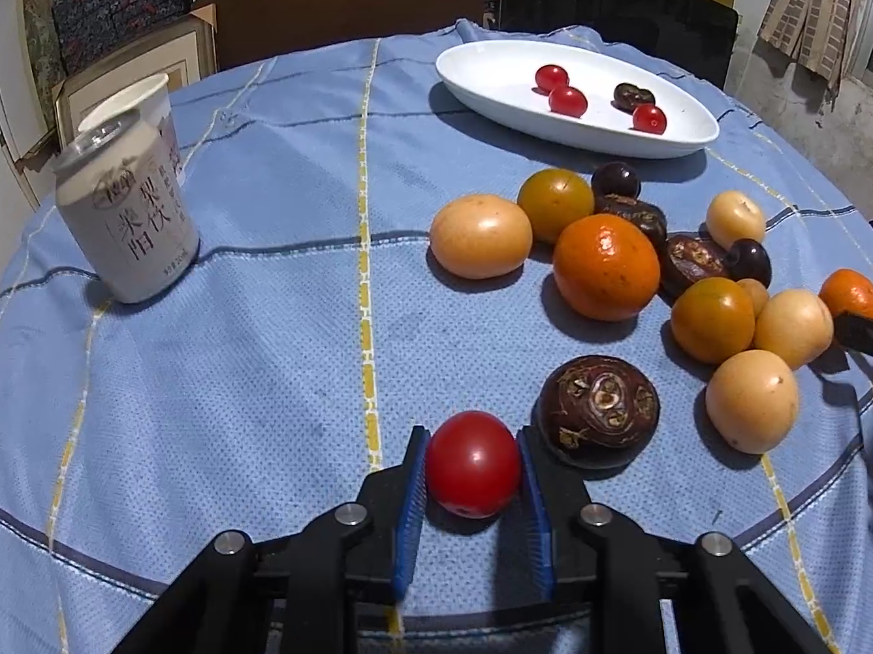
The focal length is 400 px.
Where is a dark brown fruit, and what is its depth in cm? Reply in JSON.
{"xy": [599, 410], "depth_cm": 12.3}
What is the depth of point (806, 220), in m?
0.256
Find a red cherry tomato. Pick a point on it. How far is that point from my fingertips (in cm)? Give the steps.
Where the fingertips would meet: pixel (470, 445), depth ≈ 13.1 cm
Red cherry tomato: pixel (473, 464), depth ≈ 10.1 cm
Ahead = object depth − fingertip depth = 10.1 − 13.1 = -3.0 cm
Right of the fingertips ≈ 0.1 cm
Down from the fingertips ≈ -0.3 cm
Straight-line distance = √(ahead² + right² + down²) = √((-3.0)² + 0.1² + (-0.3)²) = 3.0 cm
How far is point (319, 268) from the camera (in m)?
0.179
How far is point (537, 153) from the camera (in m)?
0.256
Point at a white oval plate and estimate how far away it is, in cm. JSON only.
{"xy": [497, 77], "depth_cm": 33.0}
